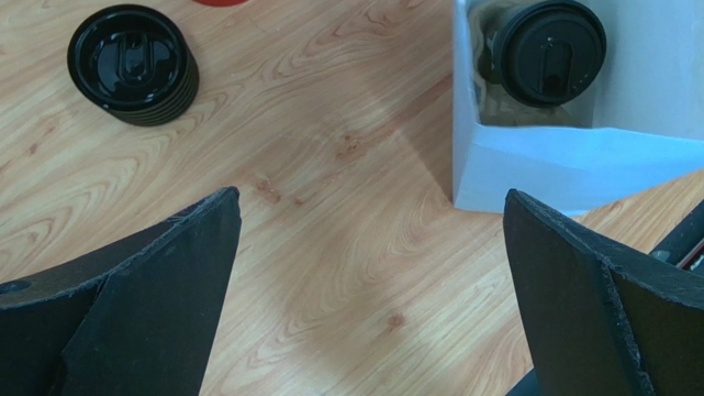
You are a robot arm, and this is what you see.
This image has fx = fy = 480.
The physical width of the takeout coffee at 542,51 comes out to 92 mm.
